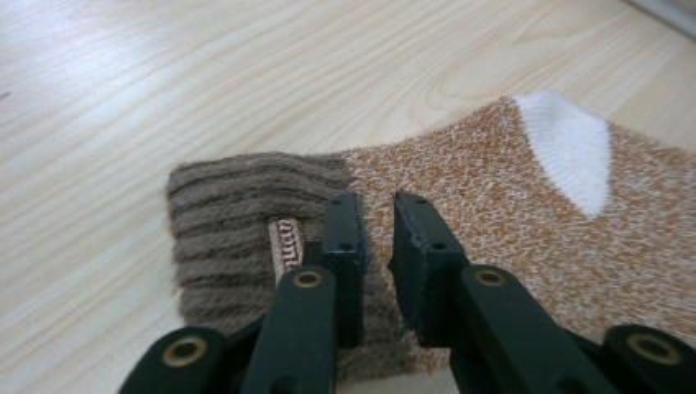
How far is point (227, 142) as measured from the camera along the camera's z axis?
0.172 m

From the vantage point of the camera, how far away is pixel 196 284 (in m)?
0.124

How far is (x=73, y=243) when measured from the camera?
0.473 feet

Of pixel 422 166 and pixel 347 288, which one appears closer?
pixel 347 288

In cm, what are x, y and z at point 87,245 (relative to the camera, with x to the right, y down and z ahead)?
(-10.6, 2.0, 14.4)

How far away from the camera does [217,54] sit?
19.6 centimetres

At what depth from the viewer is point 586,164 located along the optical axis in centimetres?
17.5

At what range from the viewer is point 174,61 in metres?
0.192

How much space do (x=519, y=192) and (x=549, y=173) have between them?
0.023 metres

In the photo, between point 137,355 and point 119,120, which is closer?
point 137,355

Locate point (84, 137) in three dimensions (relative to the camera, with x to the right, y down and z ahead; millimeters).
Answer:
(-124, -28, 167)

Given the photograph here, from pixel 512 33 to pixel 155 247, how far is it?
0.235m

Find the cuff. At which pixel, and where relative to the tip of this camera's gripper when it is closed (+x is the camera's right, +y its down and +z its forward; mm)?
(238, 222), offset (-49, 2, 15)

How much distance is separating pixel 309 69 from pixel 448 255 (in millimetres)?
153

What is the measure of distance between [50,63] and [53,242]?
104 mm

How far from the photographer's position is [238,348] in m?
0.063

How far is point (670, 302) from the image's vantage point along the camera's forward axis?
13.9 centimetres
